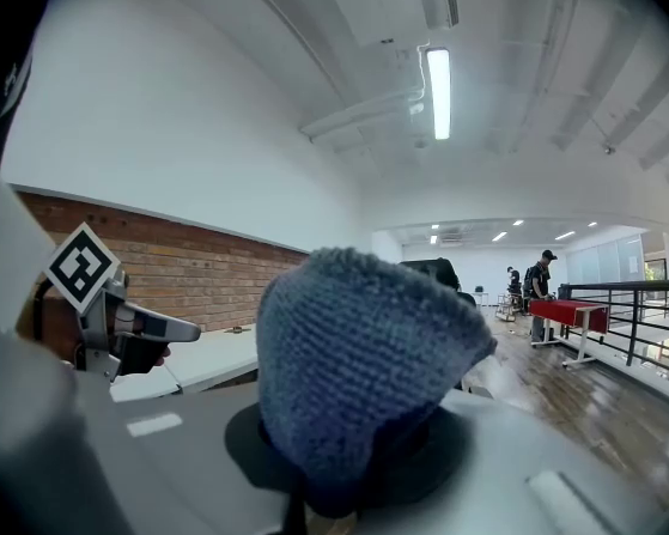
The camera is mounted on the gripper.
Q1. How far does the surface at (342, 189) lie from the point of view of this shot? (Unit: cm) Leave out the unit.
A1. 276.6

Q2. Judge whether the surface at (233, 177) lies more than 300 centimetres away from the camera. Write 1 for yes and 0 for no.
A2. 0

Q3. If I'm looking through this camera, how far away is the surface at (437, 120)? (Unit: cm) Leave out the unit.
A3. 152.3

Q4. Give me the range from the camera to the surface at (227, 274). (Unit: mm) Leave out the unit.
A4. 1317

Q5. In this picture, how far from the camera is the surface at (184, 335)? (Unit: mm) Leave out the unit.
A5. 183

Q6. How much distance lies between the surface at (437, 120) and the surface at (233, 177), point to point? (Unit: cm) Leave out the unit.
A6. 211.0

